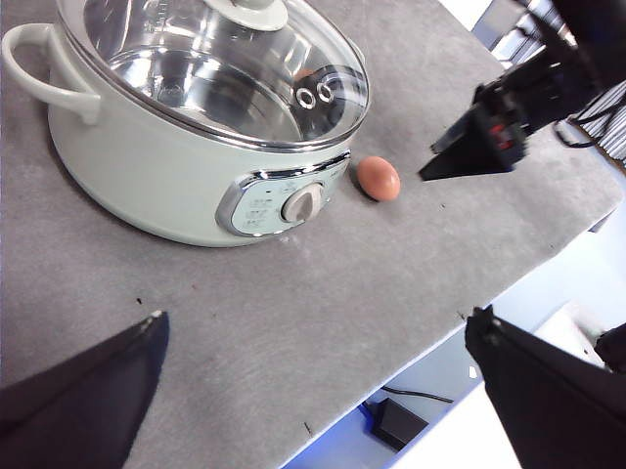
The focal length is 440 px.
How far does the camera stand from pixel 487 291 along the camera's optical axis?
1.694ft

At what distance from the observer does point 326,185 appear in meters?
0.351

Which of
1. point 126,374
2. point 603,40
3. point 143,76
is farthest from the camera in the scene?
point 143,76

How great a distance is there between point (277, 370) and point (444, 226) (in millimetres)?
302

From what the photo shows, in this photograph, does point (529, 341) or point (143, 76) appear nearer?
point (529, 341)

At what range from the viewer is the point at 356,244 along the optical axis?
47.0 centimetres

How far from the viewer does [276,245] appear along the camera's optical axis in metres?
0.422

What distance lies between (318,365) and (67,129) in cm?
26.0

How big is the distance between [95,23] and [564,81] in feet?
1.201

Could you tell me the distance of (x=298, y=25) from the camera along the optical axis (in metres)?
0.413

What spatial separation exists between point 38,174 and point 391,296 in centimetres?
33.1

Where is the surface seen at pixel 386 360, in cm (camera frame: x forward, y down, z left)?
(40.1, 11.3, -6.0)

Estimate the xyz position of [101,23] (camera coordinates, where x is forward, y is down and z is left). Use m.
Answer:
(0.321, -0.152, 0.157)

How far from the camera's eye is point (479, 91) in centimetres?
41.7

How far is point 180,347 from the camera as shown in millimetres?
328

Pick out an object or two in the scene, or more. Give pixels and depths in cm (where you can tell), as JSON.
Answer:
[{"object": "egg", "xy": [379, 178], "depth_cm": 50.8}, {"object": "glass lid", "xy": [210, 59]}, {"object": "pot", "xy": [187, 187], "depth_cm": 29.9}]

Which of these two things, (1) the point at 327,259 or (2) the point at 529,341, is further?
(1) the point at 327,259

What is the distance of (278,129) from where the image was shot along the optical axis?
0.436 meters
